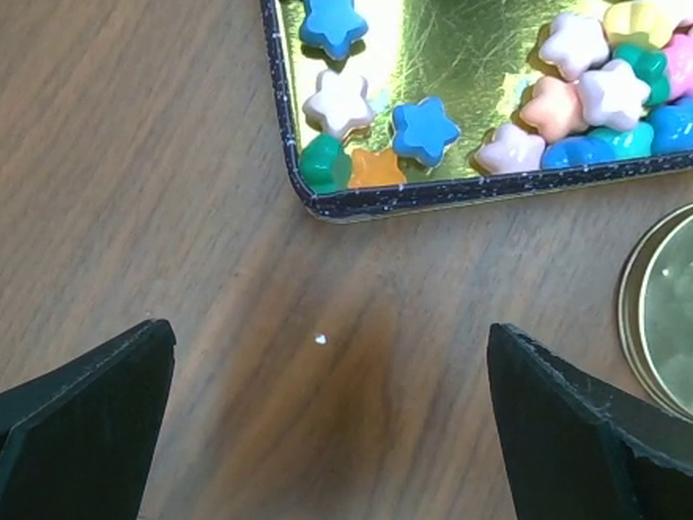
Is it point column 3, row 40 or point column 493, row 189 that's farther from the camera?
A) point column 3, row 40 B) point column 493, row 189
A
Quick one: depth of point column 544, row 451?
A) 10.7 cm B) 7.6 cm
A
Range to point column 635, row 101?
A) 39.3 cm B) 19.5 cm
B
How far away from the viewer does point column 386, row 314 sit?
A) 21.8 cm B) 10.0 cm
A
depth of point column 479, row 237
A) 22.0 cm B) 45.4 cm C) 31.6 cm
A
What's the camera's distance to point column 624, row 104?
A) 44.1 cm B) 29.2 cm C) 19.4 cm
C
